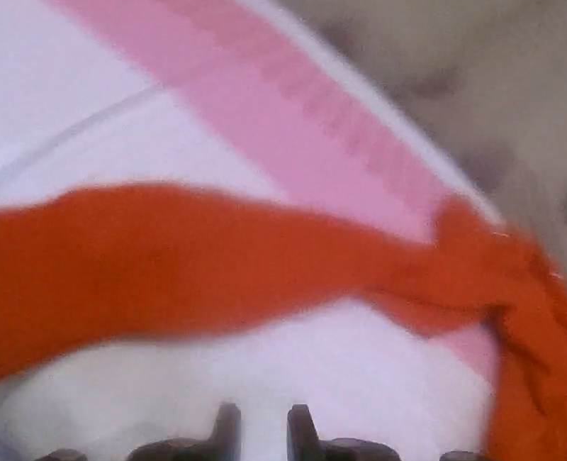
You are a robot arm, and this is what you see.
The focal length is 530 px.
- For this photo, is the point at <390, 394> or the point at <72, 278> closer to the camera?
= point at <72, 278>
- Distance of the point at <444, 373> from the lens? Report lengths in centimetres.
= 37.4
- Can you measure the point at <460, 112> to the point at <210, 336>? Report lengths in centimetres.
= 51.2
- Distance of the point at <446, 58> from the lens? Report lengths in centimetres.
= 62.6
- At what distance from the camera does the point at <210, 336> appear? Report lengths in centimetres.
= 27.0
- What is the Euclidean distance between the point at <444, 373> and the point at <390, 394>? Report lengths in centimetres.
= 7.4
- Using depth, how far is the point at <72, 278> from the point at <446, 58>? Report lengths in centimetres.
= 54.9
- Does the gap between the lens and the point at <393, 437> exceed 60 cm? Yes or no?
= No
